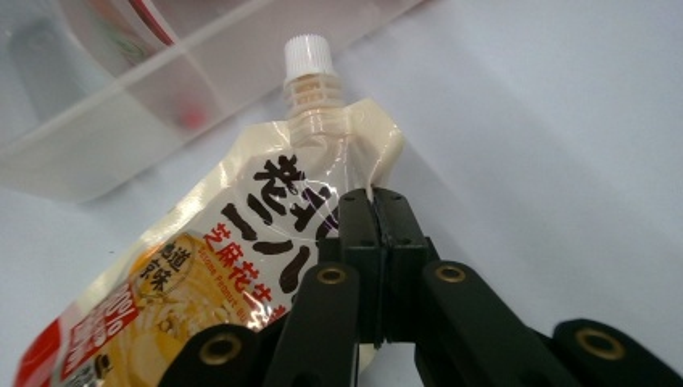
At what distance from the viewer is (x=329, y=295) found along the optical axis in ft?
0.206

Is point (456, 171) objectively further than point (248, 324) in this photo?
Yes

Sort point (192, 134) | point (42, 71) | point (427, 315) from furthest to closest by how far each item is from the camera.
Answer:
point (42, 71) → point (192, 134) → point (427, 315)

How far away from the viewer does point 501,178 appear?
5.50 inches

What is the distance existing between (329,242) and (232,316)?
0.050 m

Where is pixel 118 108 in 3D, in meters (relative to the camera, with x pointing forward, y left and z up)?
(0.112, 0.072, 0.027)

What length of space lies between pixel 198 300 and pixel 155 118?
0.067 m

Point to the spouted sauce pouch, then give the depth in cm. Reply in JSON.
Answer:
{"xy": [242, 242], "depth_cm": 12.0}

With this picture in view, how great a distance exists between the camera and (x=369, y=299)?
76mm

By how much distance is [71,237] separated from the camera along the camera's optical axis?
0.145 meters

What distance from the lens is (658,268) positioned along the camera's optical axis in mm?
123

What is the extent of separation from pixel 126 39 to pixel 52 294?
102 mm

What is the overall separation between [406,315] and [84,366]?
10.9cm

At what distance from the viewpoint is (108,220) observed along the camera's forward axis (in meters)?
0.147

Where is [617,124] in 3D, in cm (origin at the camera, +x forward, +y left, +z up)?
(14.4, -11.5, 2.8)

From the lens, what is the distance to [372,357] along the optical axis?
0.371 ft

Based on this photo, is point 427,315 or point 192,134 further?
point 192,134

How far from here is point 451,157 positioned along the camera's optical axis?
0.474ft
